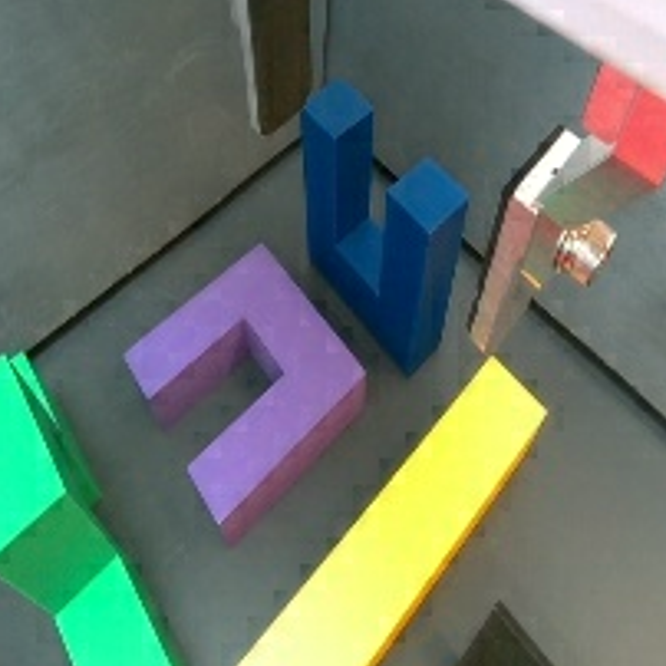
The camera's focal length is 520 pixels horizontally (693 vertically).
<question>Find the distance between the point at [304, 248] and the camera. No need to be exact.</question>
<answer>15 in</answer>
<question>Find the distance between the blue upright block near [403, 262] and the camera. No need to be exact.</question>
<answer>11 in</answer>
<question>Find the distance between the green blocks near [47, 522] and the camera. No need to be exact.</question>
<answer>8 in</answer>
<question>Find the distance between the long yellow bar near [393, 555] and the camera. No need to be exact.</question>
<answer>10 in</answer>
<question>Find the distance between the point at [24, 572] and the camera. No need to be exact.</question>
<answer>8 in</answer>
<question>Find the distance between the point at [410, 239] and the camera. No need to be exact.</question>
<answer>10 in</answer>
